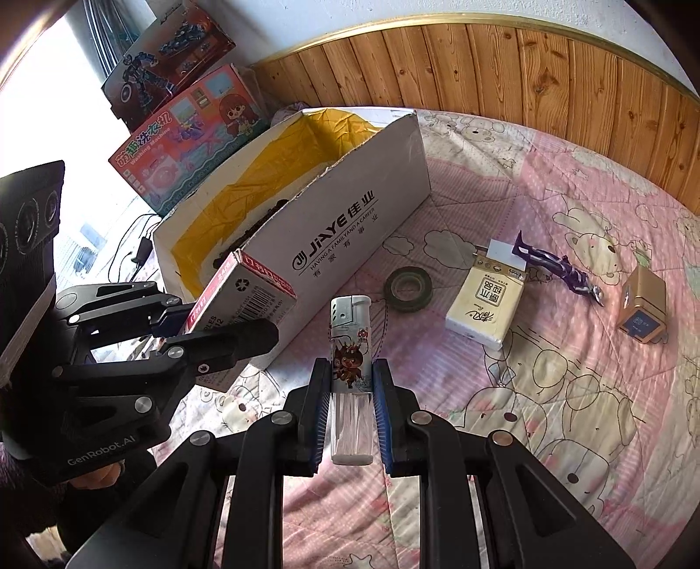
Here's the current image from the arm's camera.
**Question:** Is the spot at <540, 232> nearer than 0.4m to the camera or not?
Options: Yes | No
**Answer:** Yes

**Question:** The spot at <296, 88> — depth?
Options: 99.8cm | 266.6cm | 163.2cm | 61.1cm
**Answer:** 61.1cm

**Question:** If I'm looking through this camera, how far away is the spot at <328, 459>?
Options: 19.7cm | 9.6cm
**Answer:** 19.7cm

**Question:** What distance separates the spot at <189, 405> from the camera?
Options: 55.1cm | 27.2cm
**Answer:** 27.2cm

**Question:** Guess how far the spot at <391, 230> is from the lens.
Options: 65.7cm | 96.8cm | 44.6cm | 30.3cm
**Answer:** 30.3cm

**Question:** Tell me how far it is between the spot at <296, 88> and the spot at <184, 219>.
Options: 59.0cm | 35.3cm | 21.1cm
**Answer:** 59.0cm

